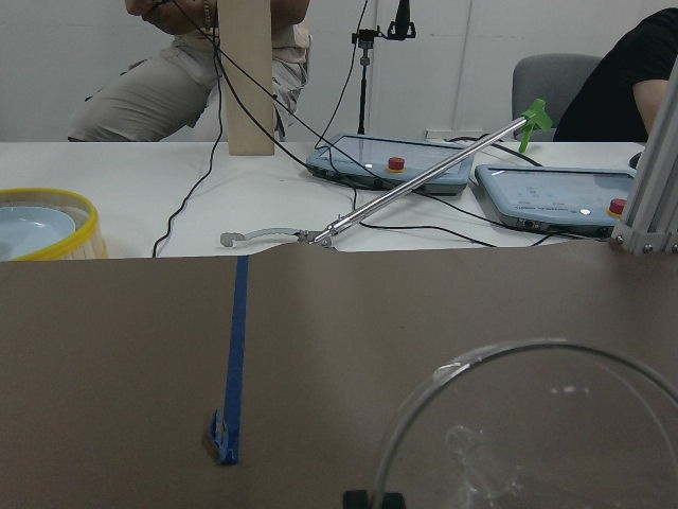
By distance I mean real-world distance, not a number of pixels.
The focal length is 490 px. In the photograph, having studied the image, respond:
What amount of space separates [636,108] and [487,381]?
3.469 feet

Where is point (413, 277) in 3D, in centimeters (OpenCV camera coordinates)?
(6.4, 1.7, 42.4)

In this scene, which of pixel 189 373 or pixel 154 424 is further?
pixel 189 373

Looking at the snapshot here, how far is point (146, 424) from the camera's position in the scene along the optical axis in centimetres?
27.6

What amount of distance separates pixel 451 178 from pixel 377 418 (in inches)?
21.35

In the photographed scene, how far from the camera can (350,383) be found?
1.018 ft

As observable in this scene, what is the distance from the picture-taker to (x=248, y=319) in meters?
0.36

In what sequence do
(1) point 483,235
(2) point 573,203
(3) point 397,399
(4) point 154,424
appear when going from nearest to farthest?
(4) point 154,424 → (3) point 397,399 → (1) point 483,235 → (2) point 573,203

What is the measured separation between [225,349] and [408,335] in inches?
5.06

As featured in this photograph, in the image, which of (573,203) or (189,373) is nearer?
(189,373)

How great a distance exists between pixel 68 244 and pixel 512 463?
0.48 metres

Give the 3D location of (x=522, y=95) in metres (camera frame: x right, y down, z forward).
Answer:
(0.531, -0.468, 1.429)

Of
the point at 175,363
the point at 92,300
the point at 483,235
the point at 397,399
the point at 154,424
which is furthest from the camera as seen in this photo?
the point at 483,235

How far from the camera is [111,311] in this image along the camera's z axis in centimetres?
36.6

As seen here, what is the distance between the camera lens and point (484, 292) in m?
0.41

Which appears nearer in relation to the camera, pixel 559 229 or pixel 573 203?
pixel 559 229

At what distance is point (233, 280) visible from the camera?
0.41 meters

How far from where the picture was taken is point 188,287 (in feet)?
1.30

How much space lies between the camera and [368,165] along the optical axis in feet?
2.64

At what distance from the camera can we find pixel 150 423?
0.909 feet

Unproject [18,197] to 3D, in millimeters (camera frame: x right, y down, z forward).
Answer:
(-406, -75, 622)

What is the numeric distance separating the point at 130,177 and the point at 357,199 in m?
0.37

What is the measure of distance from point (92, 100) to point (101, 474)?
1.08 metres
